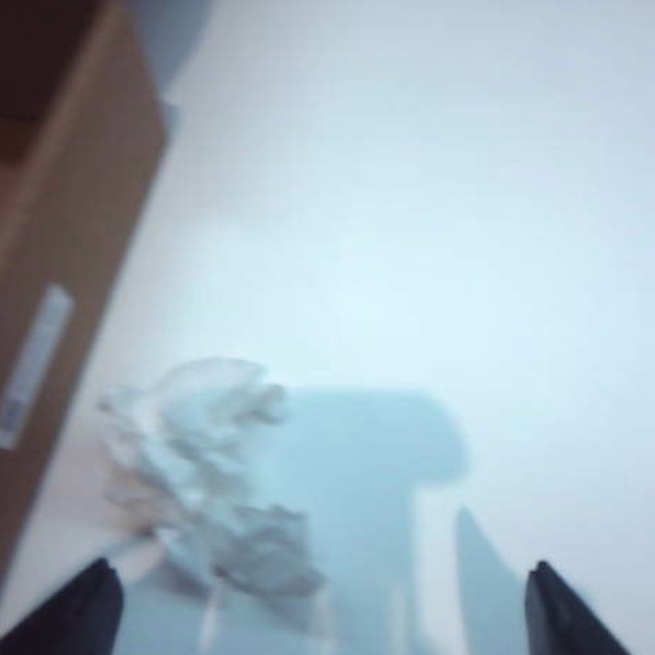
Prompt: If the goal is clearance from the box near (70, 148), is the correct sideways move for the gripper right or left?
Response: right

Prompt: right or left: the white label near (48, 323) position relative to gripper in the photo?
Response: left

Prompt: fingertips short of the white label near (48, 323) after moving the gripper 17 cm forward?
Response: No.

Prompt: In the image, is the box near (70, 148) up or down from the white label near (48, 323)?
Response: up

